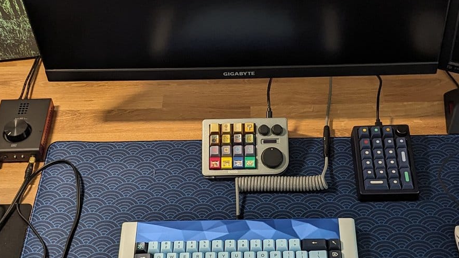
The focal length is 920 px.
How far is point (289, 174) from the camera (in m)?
1.458
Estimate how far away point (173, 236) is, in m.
1.356
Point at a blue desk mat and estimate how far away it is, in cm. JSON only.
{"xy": [391, 257], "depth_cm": 134.8}
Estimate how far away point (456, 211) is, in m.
1.397
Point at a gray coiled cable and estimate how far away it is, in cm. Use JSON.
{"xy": [291, 181], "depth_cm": 143.2}
